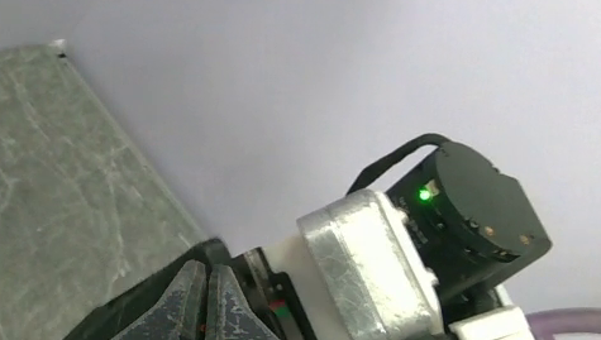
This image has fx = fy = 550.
Checking: how far is the point at x=100, y=70 from the point at x=137, y=279?
a: 974 millimeters
b: 628 millimeters
c: 405 millimeters
c: 405 millimeters
Report the depth value at the point at x=243, y=320.
a: 45 millimeters
b: 97 millimeters
b: 97 millimeters
is the point at x=6, y=113 further away than 1000 millimeters from cam
a: No
b: Yes
a: No
need distance the point at x=185, y=153 to the point at x=6, y=113
a: 207 millimeters
b: 456 millimeters
c: 307 millimeters
c: 307 millimeters
Of the point at x=137, y=279 and the point at x=185, y=153, which lies nearer to the camera?
a: the point at x=185, y=153
b: the point at x=137, y=279
b: the point at x=137, y=279
How far would I have to move to get from the point at x=243, y=320 to the point at x=363, y=48 in a straight line?
a: 1483 millimeters
b: 1059 millimeters
c: 755 millimeters
d: 539 millimeters
c: 755 millimeters
